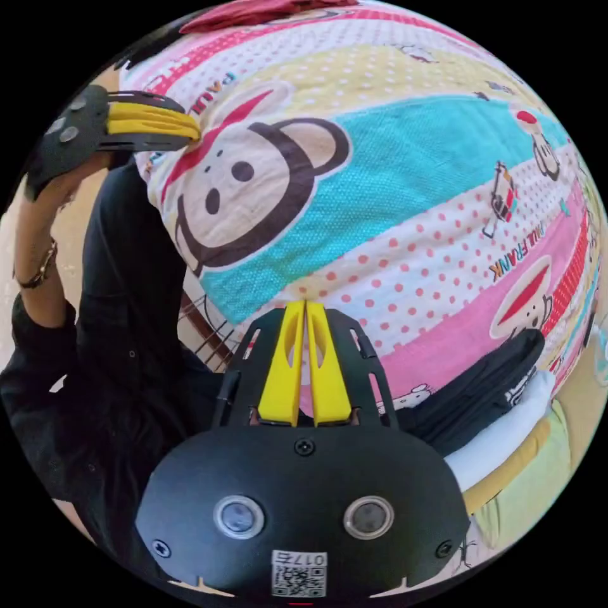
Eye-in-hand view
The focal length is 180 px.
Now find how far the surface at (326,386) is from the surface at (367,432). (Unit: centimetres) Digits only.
2.6
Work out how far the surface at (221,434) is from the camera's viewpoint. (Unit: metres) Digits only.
0.046
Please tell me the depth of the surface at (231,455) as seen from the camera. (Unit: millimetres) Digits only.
40
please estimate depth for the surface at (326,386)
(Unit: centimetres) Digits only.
6.9
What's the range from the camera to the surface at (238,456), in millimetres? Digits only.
40
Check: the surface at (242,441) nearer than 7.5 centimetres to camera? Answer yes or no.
Yes
